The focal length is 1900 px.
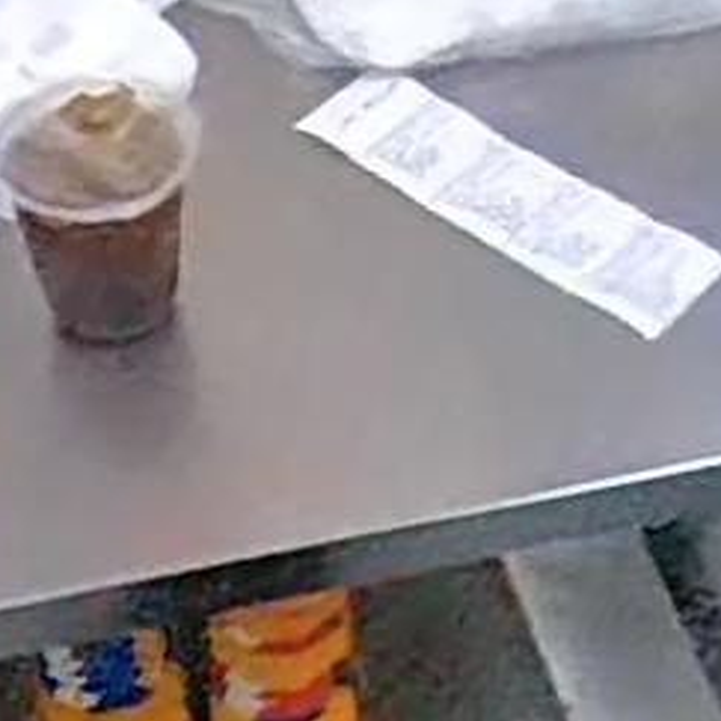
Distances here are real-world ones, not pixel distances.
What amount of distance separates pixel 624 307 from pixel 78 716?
548 mm

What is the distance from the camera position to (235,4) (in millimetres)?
930

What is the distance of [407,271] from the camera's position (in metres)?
0.85

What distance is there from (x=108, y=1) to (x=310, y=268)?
0.18 metres

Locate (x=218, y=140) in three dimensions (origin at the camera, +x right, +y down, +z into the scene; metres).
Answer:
(-0.066, -0.102, 0.874)

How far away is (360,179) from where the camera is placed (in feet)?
2.88

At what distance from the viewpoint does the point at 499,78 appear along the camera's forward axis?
90.8cm

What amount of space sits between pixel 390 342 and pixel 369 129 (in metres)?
0.12

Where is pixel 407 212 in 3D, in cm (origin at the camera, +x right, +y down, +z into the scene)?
(2.1, -6.8, 87.1)

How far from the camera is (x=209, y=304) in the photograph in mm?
834

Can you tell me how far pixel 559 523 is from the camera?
80.1cm

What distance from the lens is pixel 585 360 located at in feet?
2.75

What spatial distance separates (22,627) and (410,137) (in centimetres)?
29.7

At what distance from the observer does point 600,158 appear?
3.132 ft

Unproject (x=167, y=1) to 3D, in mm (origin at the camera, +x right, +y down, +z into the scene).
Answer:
(-95, -177, 931)

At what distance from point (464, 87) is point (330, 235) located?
0.11 metres

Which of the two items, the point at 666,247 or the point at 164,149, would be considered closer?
the point at 164,149

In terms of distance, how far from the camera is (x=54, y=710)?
1227mm

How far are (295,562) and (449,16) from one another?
0.944ft
